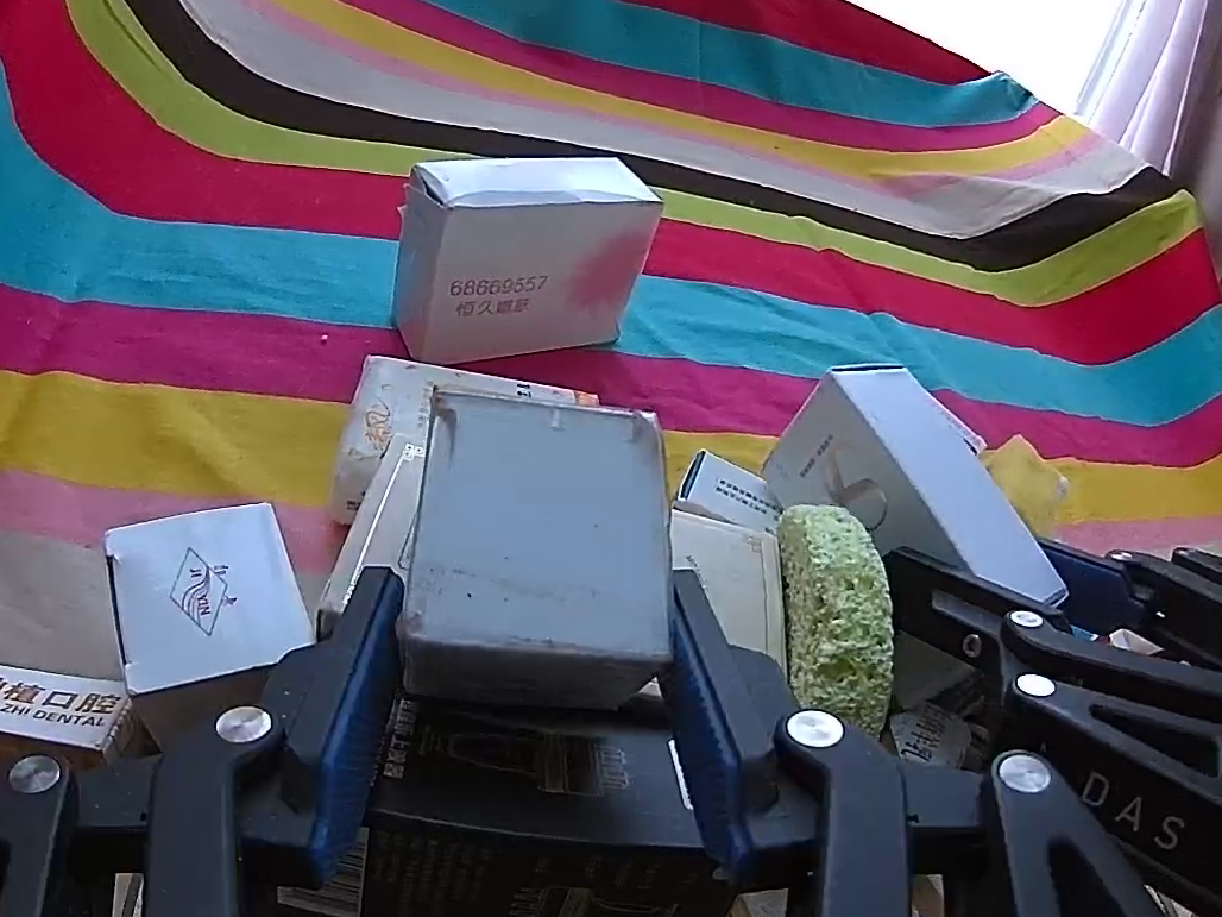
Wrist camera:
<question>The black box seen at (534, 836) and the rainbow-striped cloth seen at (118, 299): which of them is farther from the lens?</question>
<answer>I'd go with the rainbow-striped cloth.</answer>
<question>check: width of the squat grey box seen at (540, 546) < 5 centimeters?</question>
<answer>yes</answer>
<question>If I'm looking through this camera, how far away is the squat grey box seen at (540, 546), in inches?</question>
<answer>Its depth is about 4.2 inches.</answer>
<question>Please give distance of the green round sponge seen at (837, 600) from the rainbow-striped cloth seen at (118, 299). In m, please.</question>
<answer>roughly 0.258 meters</answer>
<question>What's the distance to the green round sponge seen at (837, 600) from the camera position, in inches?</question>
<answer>Around 5.1 inches.</answer>
